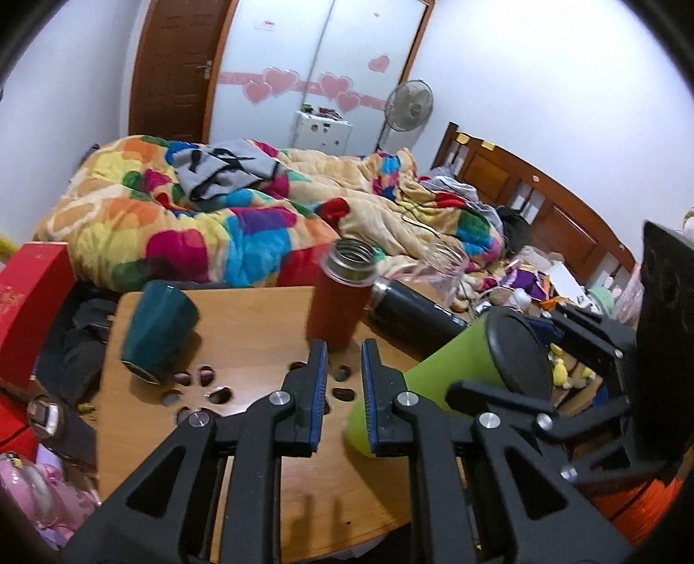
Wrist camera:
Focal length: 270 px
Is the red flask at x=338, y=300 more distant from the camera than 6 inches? Yes
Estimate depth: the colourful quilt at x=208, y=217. 19.9 inches
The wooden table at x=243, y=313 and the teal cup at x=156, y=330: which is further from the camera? The wooden table
